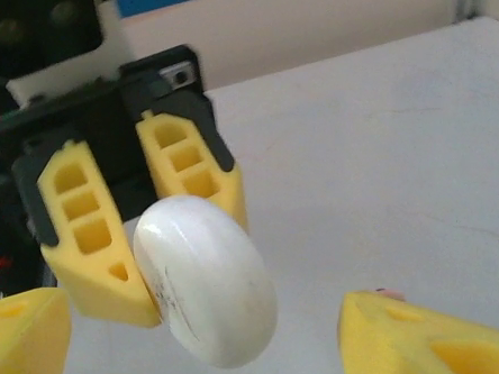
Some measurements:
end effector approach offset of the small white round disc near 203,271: 11 mm
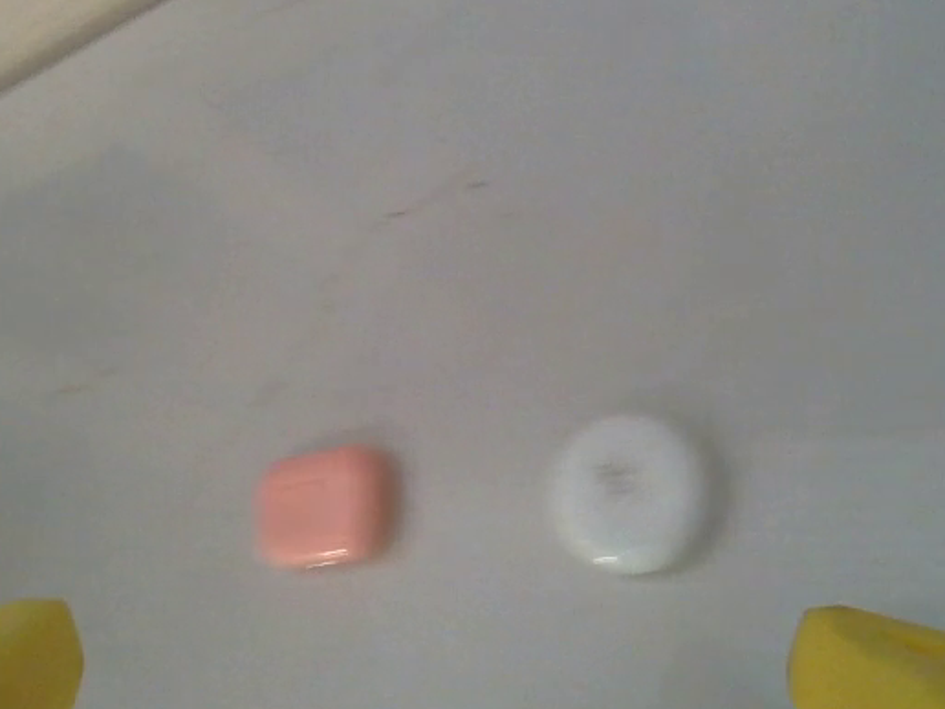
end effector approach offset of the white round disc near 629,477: 112 mm
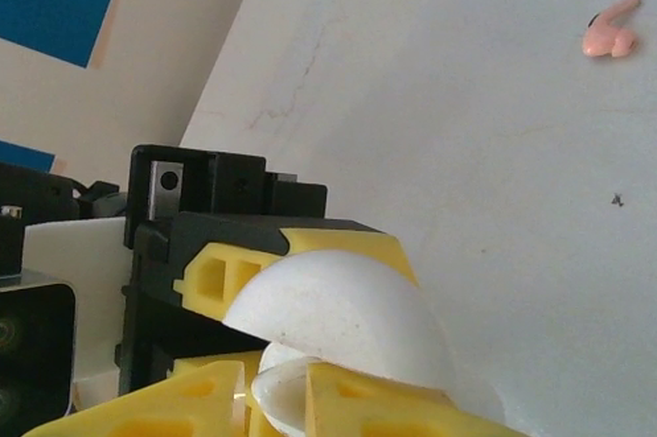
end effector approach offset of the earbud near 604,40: 186 mm
